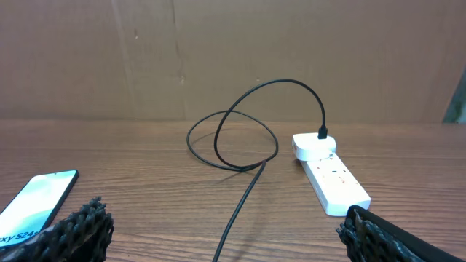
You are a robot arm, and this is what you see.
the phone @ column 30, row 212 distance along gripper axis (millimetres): 185
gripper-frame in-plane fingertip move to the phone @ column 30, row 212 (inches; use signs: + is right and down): -11, 7
